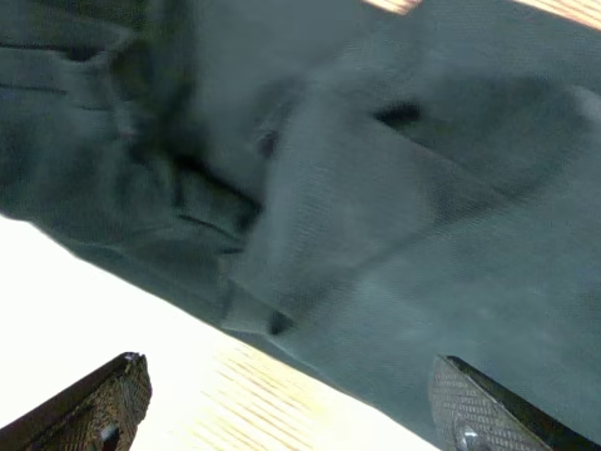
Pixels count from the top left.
Question: I want to know how far the spot at <153, 147> is from the camera. I need it in centimetres.
Answer: 18.4

Question: please estimate depth for the spot at <293, 327>
I need it in centimetres.
Answer: 18.3

Question: Can you estimate how far the spot at <502, 171> is from the spot at <516, 98>? I need it in centimetres.
Answer: 2.7

Question: How far into the scene is the spot at <551, 145>, counting from the camera? I need it in centimetres.
Answer: 15.4

Question: Could you work out the distance between the spot at <267, 132> and the spot at <153, 147>? I need it in centimetres.
Answer: 5.4

Question: Which lies at a shorter distance from the camera: the spot at <137, 168> or the spot at <516, 98>?
Answer: spot at <516, 98>

